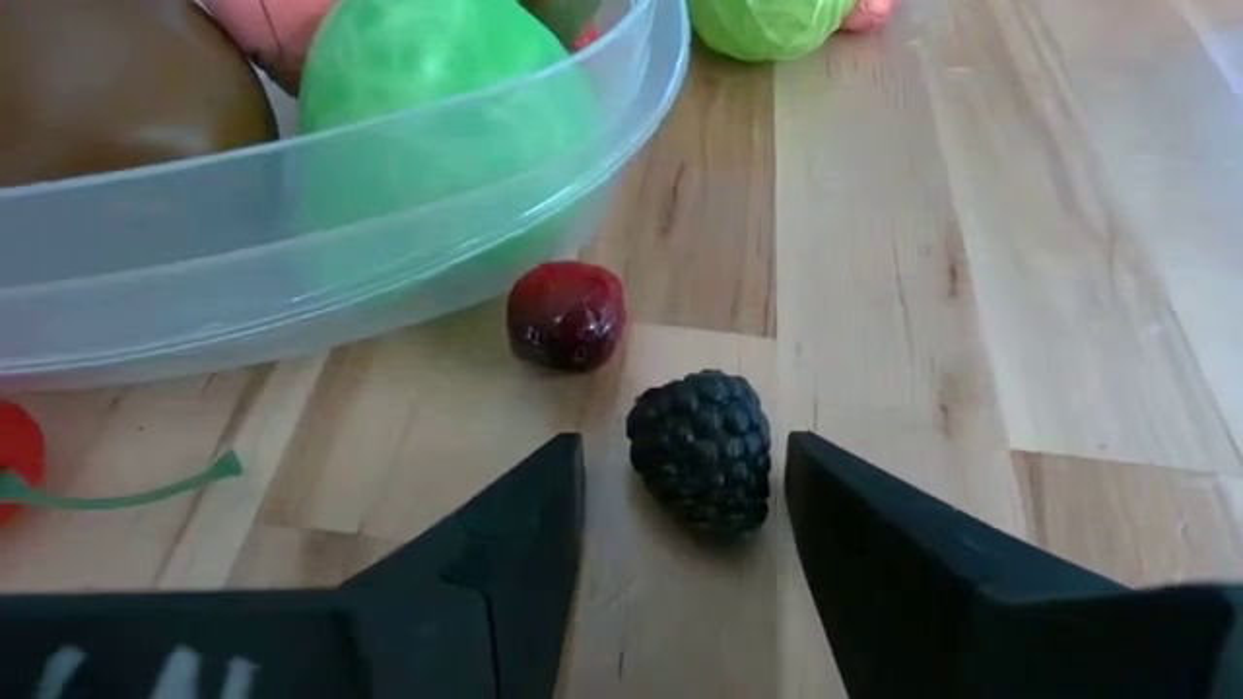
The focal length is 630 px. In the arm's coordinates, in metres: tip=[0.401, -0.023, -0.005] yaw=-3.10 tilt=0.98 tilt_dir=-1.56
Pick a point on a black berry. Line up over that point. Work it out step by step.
Black berry: at (702, 447)
Where the gripper would land: (693, 459)
Error right in the image ≈ 0.000 m
Error up in the image ≈ -0.002 m
Image right, in the arm's axes = (cos(yaw), sin(yaw)) = (cos(-3.10), sin(-3.10)) = (-0.999, -0.042)
Image up, in the arm's axes = (-sin(yaw), cos(yaw)) = (0.042, -0.999)
Move = error right × image right + error up × image up = 0.000 × (-0.999, -0.042) + (-0.002) × (0.042, -0.999) = (0.000, 0.002) m
Target = tip + move = (0.401, -0.023) + (0.000, 0.002) = (0.401, -0.021) m
Distance to move = √(0.000² + 0.002²) = 0.002 m
Lined up to begin with (within 0.02 m)? 0.002 < 0.02, so yes
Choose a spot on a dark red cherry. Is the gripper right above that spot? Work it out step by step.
Dark red cherry: at (566, 317)
Where the gripper would land: (693, 459)
Error right in the image ≈ -0.023 m
Error up in the image ≈ 0.022 m
Image right, in the arm's axes = (cos(yaw), sin(yaw)) = (cos(-3.10), sin(-3.10)) = (-0.999, -0.042)
Image up, in the arm's axes = (-sin(yaw), cos(yaw)) = (0.042, -0.999)
Move = error right × image right + error up × image up = -0.023 × (-0.999, -0.042) + 0.022 × (0.042, -0.999) = (0.024, -0.021) m
Target = tip + move = (0.401, -0.023) + (0.024, -0.021) = (0.425, -0.044) m
Distance to move = √(0.024² + (-0.021)²) = 0.032 m
Lined up (within 0.02 m)? 0.032 ≥ 0.02, so no
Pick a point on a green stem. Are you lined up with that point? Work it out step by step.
Green stem: at (117, 501)
Where the gripper would land: (693, 459)
Error right in the image ≈ -0.096 m
Error up in the image ≈ -0.008 m
Image right, in the arm's axes = (cos(yaw), sin(yaw)) = (cos(-3.10), sin(-3.10)) = (-0.999, -0.042)
Image up, in the arm's axes = (-sin(yaw), cos(yaw)) = (0.042, -0.999)
Move = error right × image right + error up × image up = -0.096 × (-0.999, -0.042) + (-0.008) × (0.042, -0.999) = (0.096, 0.012) m
Target = tip + move = (0.401, -0.023) + (0.096, 0.012) = (0.497, -0.011) m
Distance to move = √(0.096² + 0.012²) = 0.097 m
Lined up (within 0.02 m)? 0.097 ≥ 0.02, so no
